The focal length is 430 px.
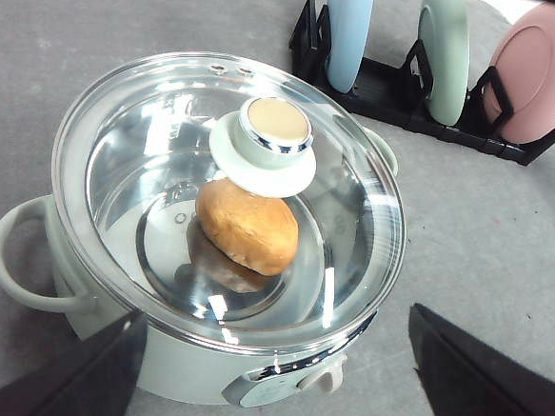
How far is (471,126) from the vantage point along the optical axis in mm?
670

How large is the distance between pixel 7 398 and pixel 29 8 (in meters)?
0.581

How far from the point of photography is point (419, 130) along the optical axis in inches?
25.40

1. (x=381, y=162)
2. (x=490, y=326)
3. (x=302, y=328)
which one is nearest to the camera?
(x=302, y=328)

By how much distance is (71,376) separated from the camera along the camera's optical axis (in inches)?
3.43

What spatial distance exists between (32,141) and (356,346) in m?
0.370

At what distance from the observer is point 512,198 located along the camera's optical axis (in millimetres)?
636

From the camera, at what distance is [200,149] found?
394 mm

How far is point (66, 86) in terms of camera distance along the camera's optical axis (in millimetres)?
477

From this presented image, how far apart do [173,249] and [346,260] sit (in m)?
0.147

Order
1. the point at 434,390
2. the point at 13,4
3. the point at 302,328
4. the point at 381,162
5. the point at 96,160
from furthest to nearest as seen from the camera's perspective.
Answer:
the point at 13,4 > the point at 381,162 > the point at 96,160 > the point at 302,328 > the point at 434,390

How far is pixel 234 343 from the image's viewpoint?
0.766 ft

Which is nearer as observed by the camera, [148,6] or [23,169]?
[23,169]

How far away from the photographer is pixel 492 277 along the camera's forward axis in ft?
1.734

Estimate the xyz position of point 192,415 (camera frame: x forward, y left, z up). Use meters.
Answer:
(0.335, 0.065, -0.160)

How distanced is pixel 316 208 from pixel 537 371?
310mm

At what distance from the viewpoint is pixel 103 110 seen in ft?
0.978

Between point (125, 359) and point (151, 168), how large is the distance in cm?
28.1

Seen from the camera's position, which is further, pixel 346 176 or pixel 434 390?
pixel 346 176

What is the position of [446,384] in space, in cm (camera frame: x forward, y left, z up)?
(10.1, -4.0, -4.2)

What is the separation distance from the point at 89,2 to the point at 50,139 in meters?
0.241

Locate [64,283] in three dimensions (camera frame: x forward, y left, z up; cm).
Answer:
(25.5, 12.4, -4.4)

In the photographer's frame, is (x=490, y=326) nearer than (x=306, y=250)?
No
